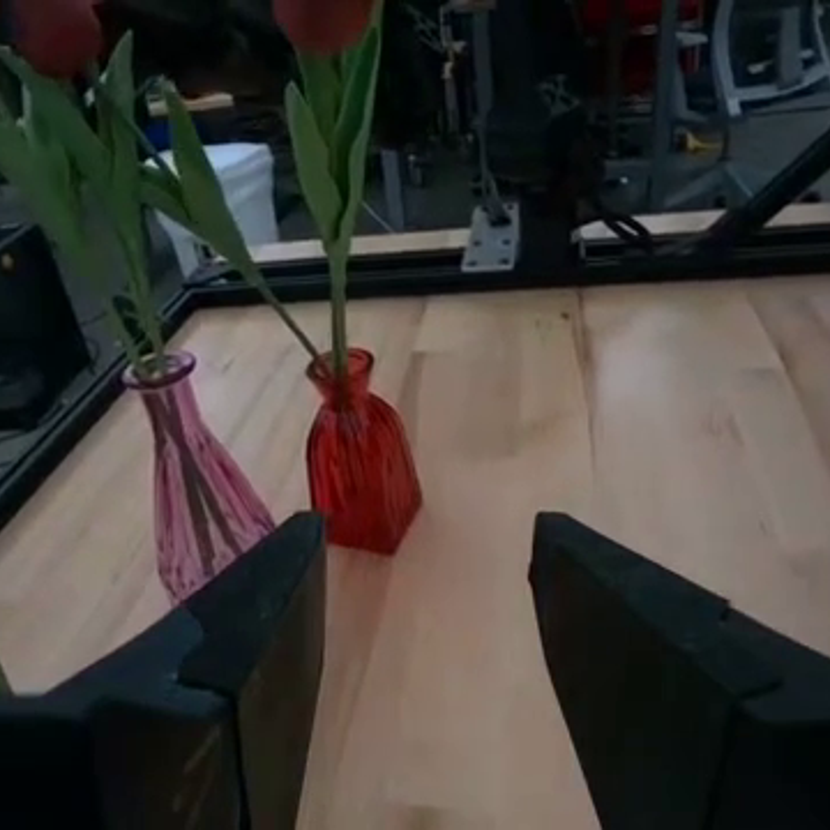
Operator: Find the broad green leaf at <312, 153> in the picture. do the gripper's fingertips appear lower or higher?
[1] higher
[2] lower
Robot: [2]
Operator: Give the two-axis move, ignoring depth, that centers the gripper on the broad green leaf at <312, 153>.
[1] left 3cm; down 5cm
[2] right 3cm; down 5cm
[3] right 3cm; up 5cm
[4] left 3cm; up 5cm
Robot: [4]
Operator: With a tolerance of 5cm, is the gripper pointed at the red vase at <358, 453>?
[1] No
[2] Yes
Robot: [1]
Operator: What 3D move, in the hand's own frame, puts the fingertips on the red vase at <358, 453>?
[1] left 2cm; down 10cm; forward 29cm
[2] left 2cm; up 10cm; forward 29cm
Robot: [1]
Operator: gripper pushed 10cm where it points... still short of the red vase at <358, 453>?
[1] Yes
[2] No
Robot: [1]
